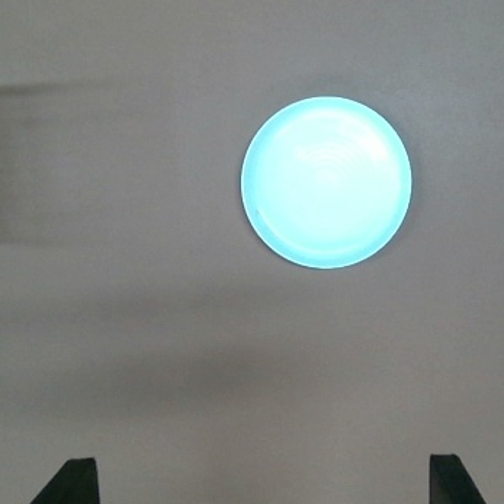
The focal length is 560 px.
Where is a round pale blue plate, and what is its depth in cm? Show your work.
Pixel: (324, 183)
Endpoints: (241, 183), (410, 183)
Size in the image = 410 - 241 = 169 px
Actual size ≈ 18.6 cm
Distance = focal length · actual size / size in the image = 560 · 18.6 / 169 = 61.6 cm
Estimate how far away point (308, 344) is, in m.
0.65
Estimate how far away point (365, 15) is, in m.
0.60
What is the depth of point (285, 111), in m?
0.61
